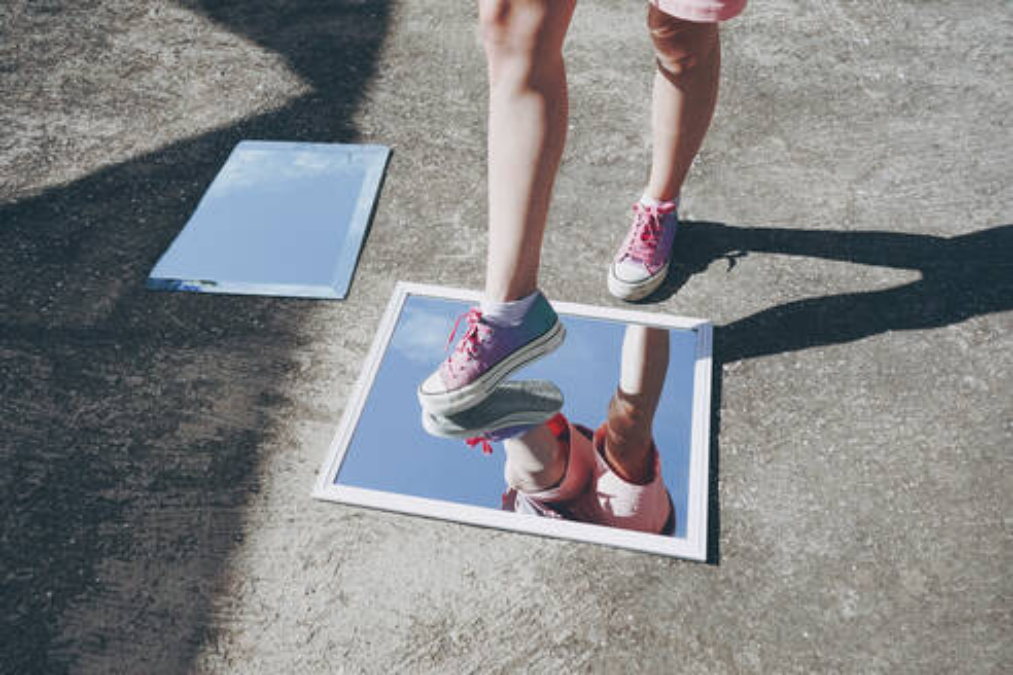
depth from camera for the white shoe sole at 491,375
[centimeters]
157.7 cm.

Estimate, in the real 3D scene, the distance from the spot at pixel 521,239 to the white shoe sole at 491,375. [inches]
8.0 in.

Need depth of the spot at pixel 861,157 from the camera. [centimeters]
211.3 cm.

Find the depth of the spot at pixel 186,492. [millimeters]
1611 mm.

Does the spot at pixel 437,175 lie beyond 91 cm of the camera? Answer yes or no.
Yes.

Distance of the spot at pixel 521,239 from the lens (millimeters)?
1520 mm.

